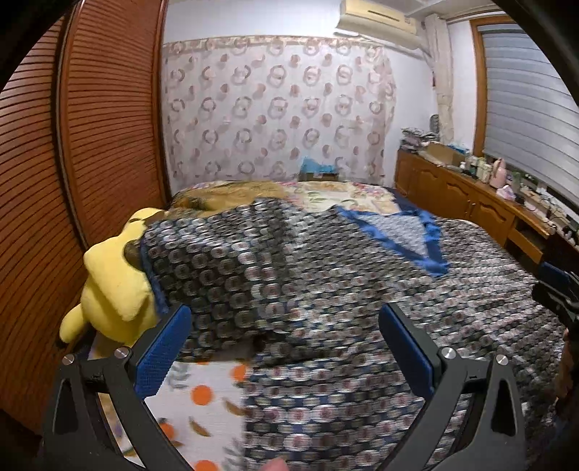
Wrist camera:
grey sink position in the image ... no grey sink visible
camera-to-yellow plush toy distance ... 33.1 cm
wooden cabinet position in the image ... (470,203)
